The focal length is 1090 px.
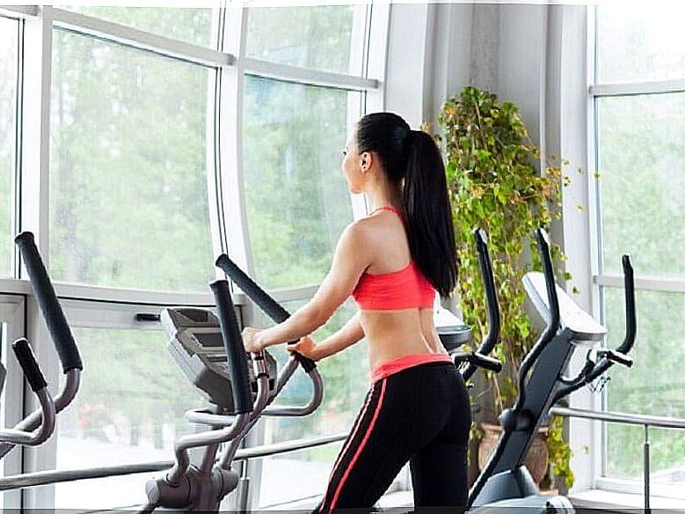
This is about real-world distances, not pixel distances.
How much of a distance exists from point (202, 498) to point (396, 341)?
2.04 feet

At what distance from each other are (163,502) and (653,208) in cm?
317

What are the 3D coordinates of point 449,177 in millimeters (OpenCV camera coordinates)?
(483, -358, 4910)

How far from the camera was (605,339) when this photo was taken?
516 centimetres

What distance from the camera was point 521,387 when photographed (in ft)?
11.9

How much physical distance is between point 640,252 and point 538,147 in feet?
2.28

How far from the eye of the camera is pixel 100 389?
3831mm

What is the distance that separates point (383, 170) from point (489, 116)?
217 cm

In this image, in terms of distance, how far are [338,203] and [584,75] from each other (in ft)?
4.52

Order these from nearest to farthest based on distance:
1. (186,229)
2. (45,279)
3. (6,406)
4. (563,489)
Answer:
(45,279)
(6,406)
(186,229)
(563,489)

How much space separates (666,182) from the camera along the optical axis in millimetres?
5044

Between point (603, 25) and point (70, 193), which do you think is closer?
point (70, 193)

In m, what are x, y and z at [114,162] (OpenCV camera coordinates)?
(-0.83, -0.34, 3.94)

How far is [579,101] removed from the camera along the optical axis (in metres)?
5.17

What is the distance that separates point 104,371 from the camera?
12.6ft

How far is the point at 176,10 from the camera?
414cm

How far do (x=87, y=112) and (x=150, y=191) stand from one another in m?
0.40

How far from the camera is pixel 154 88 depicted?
4096 millimetres

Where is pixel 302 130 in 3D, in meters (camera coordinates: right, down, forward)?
(-0.17, -0.54, 4.65)

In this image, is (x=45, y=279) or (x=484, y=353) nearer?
(x=45, y=279)

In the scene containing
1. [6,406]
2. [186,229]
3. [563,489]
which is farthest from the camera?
[563,489]

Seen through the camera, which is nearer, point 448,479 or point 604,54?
point 448,479

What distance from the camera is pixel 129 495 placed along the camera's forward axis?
3.96 m
